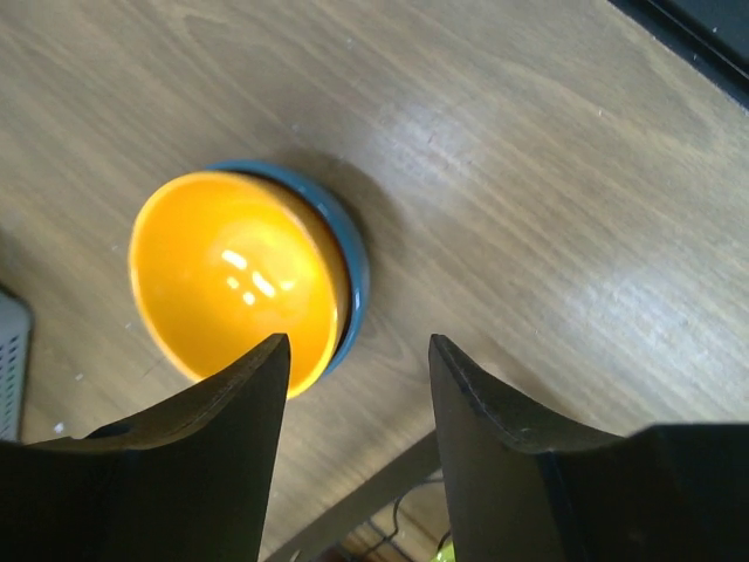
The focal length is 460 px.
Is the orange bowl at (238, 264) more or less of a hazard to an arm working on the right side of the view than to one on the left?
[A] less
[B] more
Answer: [A]
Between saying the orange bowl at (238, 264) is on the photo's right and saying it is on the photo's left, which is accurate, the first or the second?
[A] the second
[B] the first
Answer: [A]
